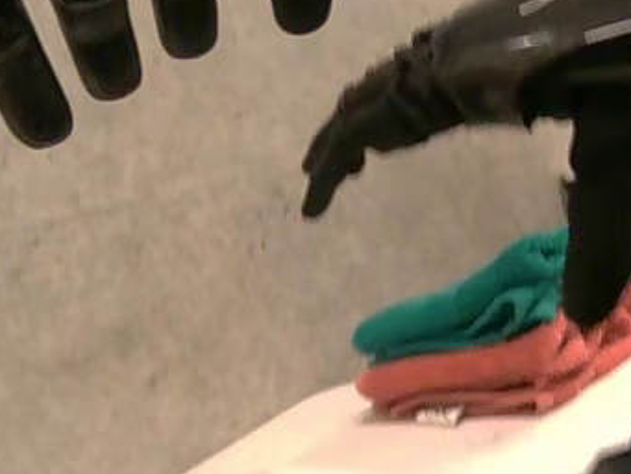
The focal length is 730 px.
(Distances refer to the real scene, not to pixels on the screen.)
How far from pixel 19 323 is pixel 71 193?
6.07 inches

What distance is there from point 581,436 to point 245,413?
47.8cm

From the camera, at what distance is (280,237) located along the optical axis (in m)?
0.99

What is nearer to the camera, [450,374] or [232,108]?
[450,374]

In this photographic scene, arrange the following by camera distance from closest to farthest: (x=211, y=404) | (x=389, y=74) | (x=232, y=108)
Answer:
(x=389, y=74)
(x=211, y=404)
(x=232, y=108)

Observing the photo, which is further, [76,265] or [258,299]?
[258,299]

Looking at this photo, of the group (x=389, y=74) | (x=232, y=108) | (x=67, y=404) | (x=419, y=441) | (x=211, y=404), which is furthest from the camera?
(x=232, y=108)

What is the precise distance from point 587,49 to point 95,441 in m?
0.63

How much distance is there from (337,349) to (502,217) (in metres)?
0.59

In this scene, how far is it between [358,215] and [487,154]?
475mm

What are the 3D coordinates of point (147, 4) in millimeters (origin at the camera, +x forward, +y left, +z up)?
(921, 209, 286)

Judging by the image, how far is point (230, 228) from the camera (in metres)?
0.93

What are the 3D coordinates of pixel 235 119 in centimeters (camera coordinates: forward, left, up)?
(98.7, 10.7, 15.6)

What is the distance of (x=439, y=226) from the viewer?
1.28 metres

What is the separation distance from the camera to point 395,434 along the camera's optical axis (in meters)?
0.62

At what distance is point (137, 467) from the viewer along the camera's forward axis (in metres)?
0.74

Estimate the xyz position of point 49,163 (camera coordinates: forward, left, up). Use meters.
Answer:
(0.767, 0.279, 0.076)

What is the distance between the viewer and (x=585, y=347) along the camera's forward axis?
1.839 ft

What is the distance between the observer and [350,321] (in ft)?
3.44

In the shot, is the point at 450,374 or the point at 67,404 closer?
the point at 450,374

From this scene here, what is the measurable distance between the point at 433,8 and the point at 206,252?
32.72 inches

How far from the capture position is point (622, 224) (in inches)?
10.58

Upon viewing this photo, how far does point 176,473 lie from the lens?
0.77m
